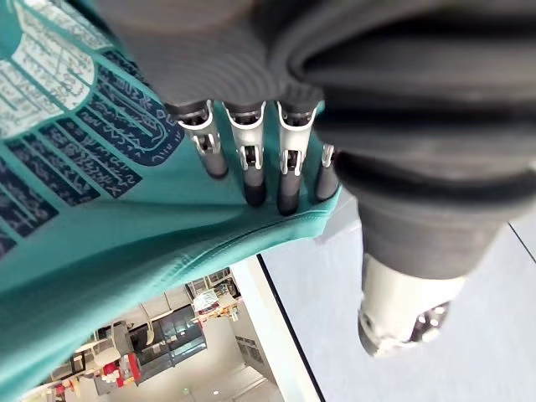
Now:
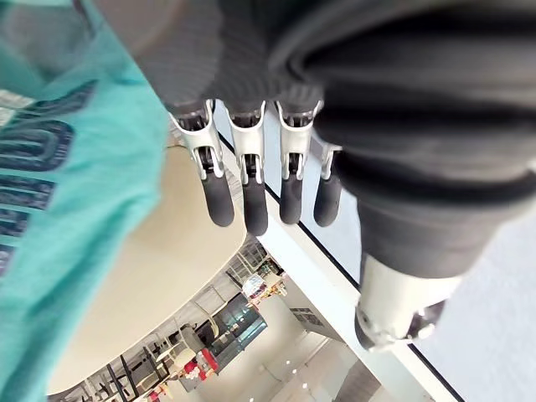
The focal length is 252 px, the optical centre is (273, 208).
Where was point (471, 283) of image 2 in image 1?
[405, 361]
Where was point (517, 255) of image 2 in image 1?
[455, 346]
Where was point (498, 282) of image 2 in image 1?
[431, 367]
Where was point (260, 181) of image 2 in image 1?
moved
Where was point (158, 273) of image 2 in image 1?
hidden
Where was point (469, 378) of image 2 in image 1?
out of view
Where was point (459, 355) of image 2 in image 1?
out of view
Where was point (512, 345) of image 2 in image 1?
out of view
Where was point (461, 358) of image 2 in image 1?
out of view
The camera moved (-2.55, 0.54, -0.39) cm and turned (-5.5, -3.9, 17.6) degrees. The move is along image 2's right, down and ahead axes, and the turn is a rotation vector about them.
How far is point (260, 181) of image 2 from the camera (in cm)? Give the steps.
Match in image 1: it moved, so can't triangulate
Estimated depth ≈ 15.4 cm
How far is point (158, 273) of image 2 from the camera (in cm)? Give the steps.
Match in image 1: hidden, so can't triangulate
Estimated depth ≈ 35.3 cm
